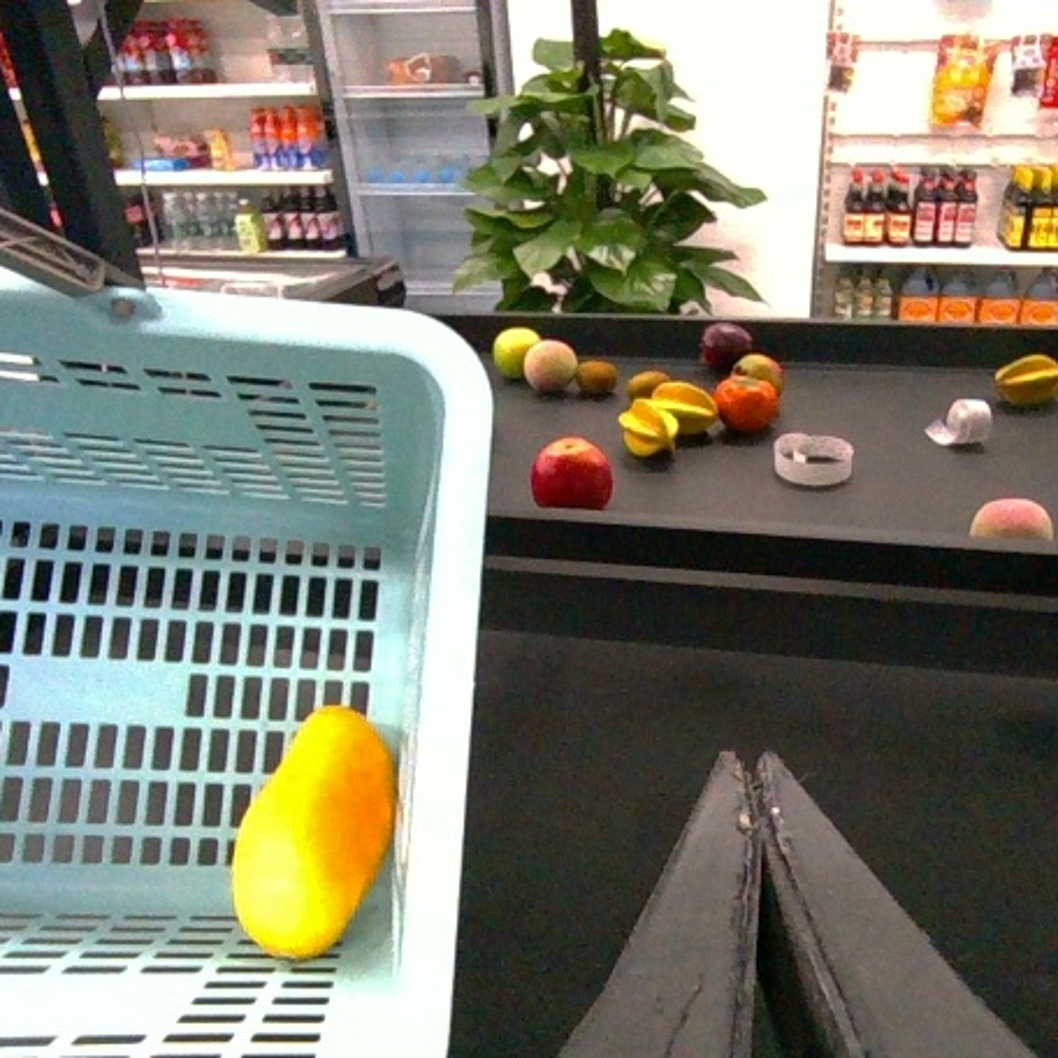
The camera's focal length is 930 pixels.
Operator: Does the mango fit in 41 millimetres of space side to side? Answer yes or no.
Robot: No.
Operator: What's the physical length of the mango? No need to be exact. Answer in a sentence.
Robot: From one end to the other, the mango is roughly 106 millimetres.
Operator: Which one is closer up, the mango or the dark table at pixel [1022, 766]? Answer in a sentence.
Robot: Between the mango and the dark table, the lens is nearest to the mango.
